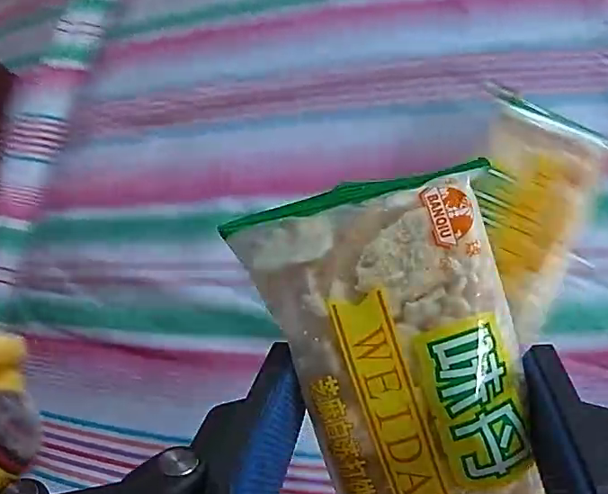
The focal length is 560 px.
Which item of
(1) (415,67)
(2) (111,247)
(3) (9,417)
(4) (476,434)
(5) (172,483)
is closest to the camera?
(5) (172,483)

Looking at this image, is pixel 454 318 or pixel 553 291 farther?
pixel 553 291

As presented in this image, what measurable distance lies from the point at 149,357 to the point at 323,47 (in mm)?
173

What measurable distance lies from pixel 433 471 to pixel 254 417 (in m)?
0.04

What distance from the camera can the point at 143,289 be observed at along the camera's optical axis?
0.840 ft

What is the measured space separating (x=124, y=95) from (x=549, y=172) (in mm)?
240

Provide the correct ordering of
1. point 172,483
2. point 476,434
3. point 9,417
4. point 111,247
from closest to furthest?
point 172,483 → point 476,434 → point 9,417 → point 111,247

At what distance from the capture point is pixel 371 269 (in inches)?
4.35

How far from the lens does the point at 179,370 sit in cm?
23.5

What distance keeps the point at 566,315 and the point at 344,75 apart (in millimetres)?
153

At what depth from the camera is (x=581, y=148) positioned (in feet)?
0.65

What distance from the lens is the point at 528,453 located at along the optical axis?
0.10 meters

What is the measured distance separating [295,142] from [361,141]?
3.2 centimetres

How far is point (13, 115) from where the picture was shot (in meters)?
0.35

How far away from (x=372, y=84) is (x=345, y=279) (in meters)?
0.17

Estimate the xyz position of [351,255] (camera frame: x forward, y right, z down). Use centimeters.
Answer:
(11.2, 1.0, 0.2)

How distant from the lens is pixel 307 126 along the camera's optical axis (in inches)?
10.11

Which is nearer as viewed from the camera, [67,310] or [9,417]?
[9,417]

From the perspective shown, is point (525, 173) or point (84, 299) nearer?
point (525, 173)

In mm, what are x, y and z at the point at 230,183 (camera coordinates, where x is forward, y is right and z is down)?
(260, -35, -30)

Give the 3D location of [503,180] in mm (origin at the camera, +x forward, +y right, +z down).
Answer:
(196, 74, -25)

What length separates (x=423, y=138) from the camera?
0.23 meters

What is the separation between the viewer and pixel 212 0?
0.32 meters
